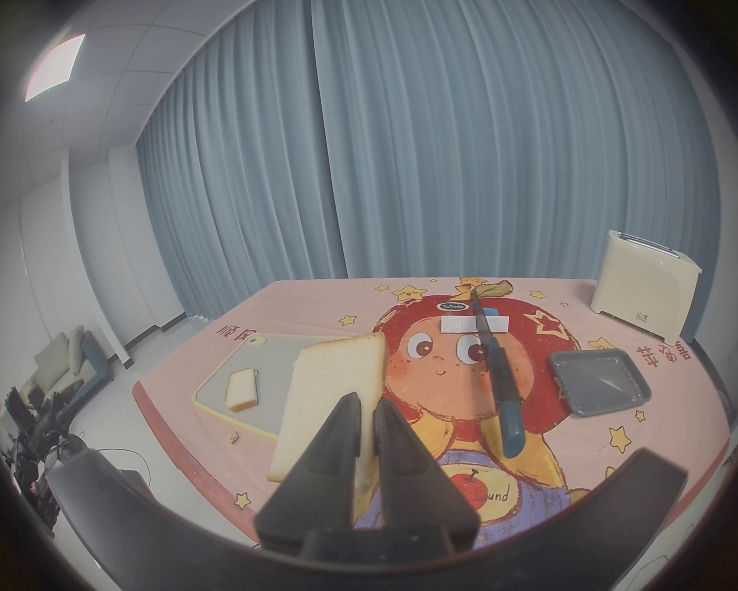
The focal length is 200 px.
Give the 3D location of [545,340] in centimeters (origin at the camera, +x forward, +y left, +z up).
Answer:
(25.7, -28.9, -7.4)

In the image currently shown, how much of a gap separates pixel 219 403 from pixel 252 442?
3.99 inches

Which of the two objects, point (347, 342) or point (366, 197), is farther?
point (366, 197)

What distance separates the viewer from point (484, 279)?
1.595 feet

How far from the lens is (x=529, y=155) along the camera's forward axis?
621mm

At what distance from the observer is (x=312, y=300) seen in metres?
0.527

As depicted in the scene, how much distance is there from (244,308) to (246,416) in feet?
1.376

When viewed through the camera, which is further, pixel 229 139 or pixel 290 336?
pixel 229 139

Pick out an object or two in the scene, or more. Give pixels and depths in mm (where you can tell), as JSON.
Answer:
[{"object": "grey plate", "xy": [600, 380]}, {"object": "cream toaster", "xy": [645, 284]}, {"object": "blue-handled knife", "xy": [497, 373], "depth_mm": 172}]

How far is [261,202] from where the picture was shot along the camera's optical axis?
3.970 ft

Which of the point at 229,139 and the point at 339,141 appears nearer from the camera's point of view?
the point at 339,141

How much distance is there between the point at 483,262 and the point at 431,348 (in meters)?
0.821

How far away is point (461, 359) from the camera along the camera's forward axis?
0.887 feet

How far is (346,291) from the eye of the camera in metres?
0.547

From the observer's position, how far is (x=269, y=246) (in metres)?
1.347

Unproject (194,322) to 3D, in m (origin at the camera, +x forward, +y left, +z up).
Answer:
(2.247, 2.443, -0.384)

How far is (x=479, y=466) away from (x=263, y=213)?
5.157 ft

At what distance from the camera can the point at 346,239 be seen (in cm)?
107.1
